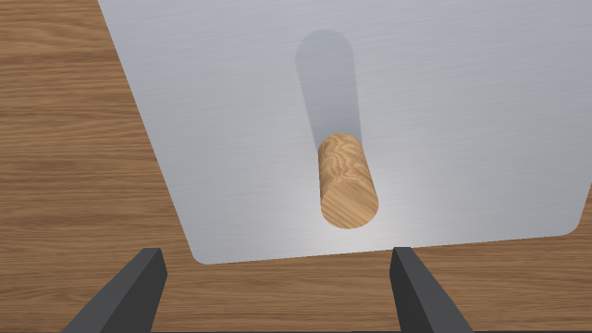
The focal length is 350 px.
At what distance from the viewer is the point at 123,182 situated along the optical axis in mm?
336

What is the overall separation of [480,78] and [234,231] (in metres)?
0.26

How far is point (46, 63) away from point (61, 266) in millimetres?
233

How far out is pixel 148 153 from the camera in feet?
1.05

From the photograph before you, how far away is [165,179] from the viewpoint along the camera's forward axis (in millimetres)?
333

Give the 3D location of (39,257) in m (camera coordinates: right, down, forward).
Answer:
(-0.282, 0.100, 0.388)

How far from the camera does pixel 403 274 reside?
119 millimetres

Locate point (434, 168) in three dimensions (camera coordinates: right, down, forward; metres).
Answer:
(0.125, 0.001, 0.318)

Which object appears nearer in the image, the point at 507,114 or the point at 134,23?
the point at 134,23

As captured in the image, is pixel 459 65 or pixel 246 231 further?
pixel 246 231

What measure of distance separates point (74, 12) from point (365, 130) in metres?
0.24

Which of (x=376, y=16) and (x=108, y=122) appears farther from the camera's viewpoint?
(x=108, y=122)

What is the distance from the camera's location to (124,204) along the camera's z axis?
1.145 ft

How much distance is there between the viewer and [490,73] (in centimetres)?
27.5

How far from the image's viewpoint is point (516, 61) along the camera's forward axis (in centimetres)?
27.1

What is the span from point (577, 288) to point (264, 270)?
1.127ft

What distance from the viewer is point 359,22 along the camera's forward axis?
260 millimetres
